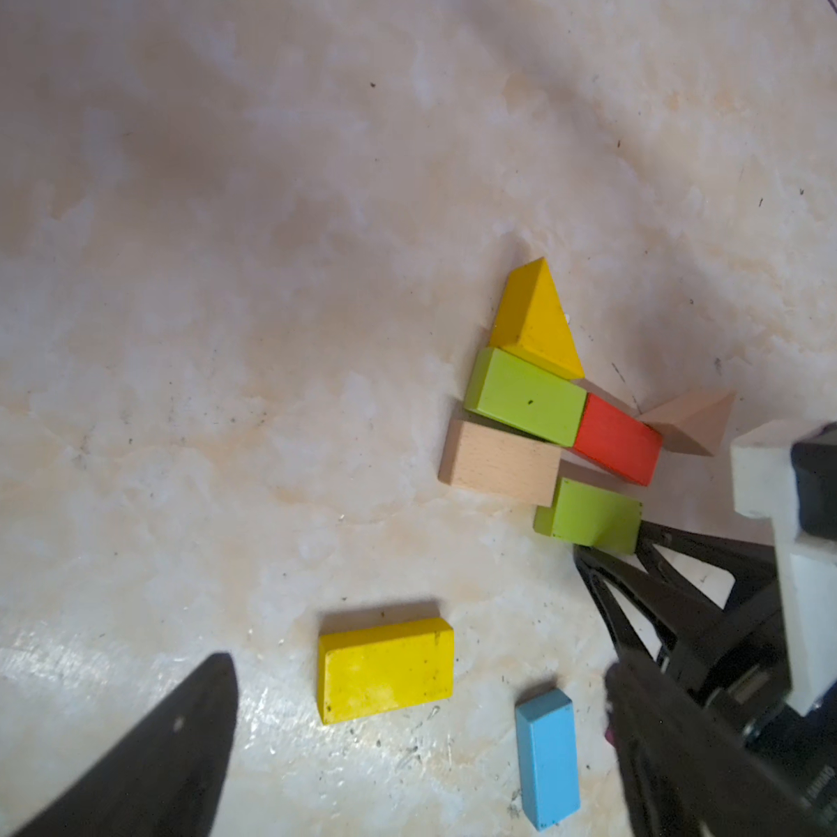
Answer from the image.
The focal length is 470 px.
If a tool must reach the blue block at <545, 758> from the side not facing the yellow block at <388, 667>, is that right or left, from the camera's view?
right
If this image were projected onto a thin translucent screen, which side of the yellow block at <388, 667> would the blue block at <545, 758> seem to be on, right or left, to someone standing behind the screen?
left
